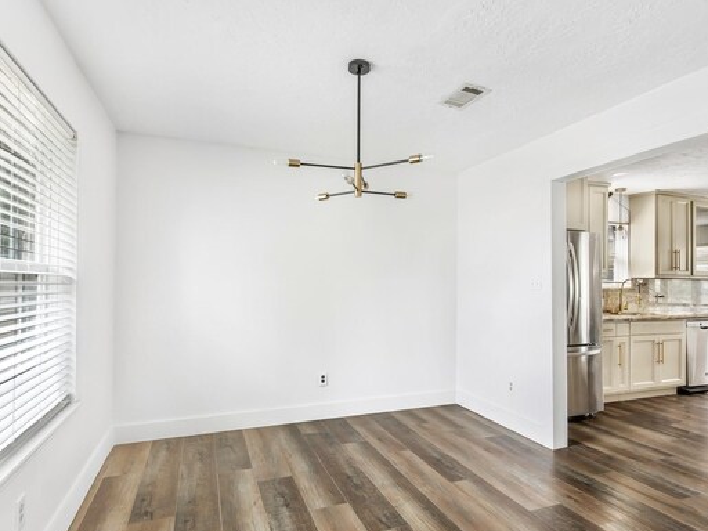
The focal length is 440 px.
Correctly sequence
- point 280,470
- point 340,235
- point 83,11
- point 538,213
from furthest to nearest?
1. point 340,235
2. point 538,213
3. point 280,470
4. point 83,11

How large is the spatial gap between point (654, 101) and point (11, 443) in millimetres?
3780

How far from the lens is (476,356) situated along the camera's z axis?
14.6 ft

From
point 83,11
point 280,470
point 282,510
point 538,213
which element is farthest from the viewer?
point 538,213

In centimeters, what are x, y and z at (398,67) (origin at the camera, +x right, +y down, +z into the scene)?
(26, -113, 250)

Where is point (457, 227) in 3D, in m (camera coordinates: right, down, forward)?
(1.16, -0.42, 4.83)

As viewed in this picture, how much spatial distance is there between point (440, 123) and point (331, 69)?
1.13 metres

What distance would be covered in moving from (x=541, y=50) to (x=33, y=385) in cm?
299

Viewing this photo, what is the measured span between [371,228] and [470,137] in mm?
1353

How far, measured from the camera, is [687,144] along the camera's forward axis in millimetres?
2525

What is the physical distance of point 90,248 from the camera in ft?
9.70

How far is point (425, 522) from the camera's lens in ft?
7.85

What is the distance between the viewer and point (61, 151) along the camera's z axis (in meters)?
2.46

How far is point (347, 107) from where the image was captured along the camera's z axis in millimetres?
3081

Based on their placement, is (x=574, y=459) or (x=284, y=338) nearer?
(x=574, y=459)

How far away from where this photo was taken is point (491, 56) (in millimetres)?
2369

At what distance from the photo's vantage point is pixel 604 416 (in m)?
4.26

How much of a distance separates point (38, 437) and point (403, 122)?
2894mm

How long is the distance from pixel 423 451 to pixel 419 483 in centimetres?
56

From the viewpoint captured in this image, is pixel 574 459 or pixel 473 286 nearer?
pixel 574 459

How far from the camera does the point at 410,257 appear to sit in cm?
463

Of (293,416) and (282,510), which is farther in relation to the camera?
(293,416)

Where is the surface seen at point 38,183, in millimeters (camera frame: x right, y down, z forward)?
(-1512, -394, 2182)
